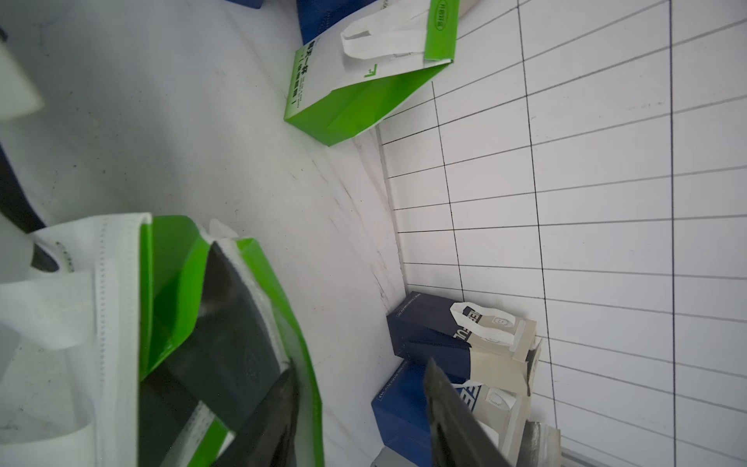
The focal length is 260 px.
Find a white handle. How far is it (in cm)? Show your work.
Location: (392, 31)
Edges: (340, 35), (426, 24)
Size in the image = sqrt((426 - 340)**2 + (35 - 24)**2) = 87 px
Physical size ~ 10.0 cm
Depth = focal length * physical size / size in the image = 260 * 10.0 / 87 = 29.9 cm
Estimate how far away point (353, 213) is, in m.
0.55
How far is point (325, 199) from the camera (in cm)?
49.3
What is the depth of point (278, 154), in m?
0.42
